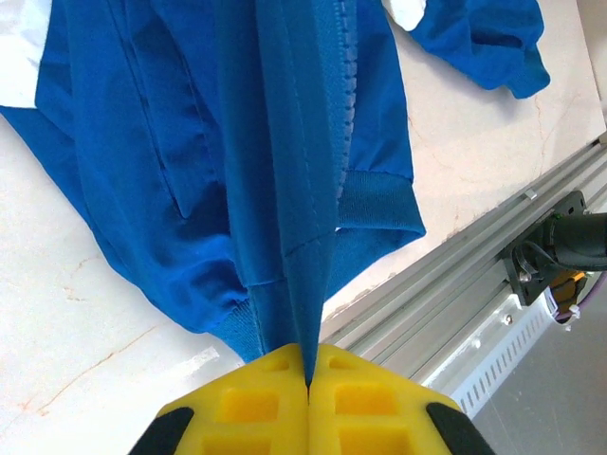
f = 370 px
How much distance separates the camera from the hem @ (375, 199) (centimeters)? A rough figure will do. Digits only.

27

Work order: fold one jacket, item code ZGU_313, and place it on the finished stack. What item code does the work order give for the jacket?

ZGU_313

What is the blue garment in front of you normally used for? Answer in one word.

Wearing

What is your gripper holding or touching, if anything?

The edge of some blue fabric

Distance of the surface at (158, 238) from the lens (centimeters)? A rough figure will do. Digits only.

18

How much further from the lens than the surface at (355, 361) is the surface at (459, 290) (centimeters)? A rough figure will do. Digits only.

27

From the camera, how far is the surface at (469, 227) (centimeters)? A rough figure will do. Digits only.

37

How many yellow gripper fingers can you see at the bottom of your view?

There are two yellow gripper fingers.

